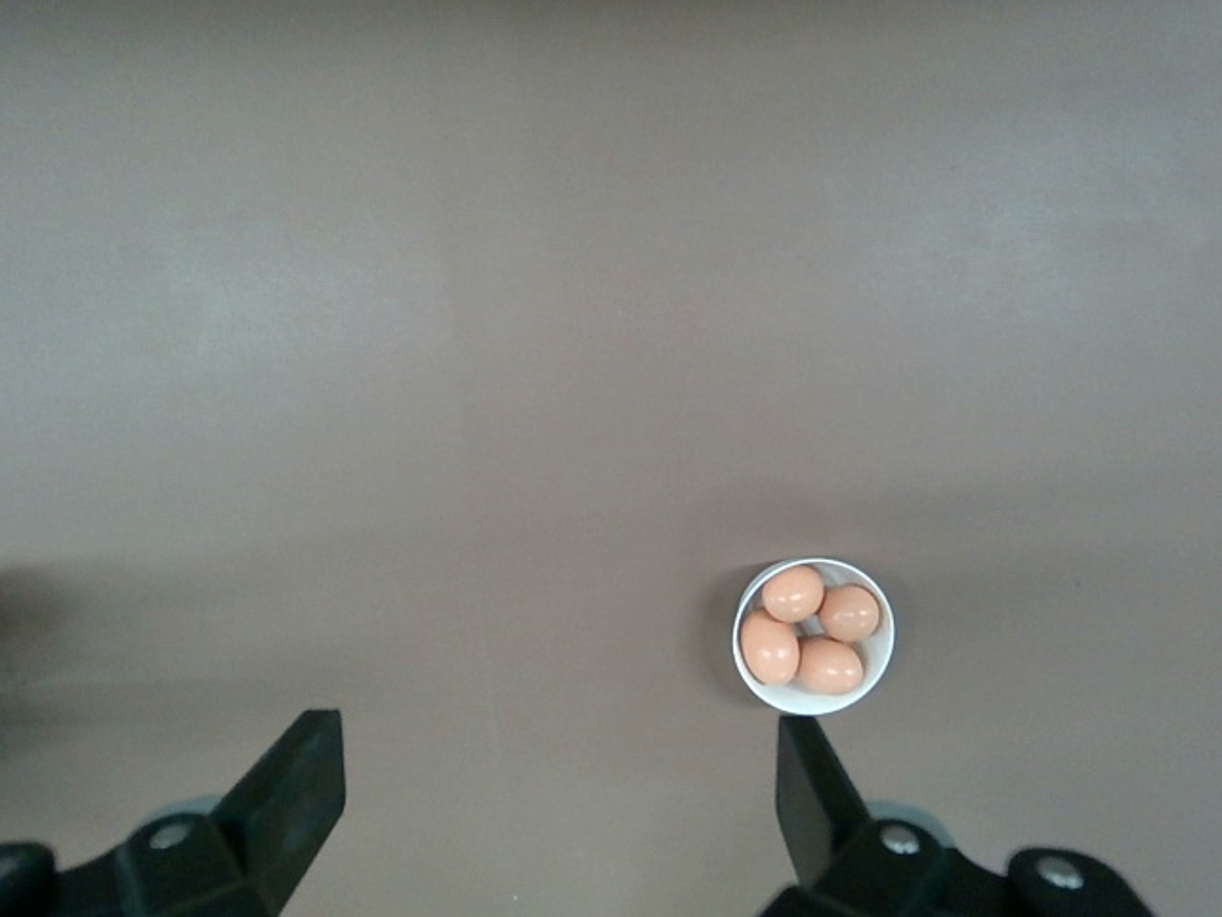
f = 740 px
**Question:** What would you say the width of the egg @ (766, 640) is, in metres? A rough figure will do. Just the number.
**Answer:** 0.04

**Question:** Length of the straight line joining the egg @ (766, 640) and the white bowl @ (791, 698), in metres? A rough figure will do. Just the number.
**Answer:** 0.05

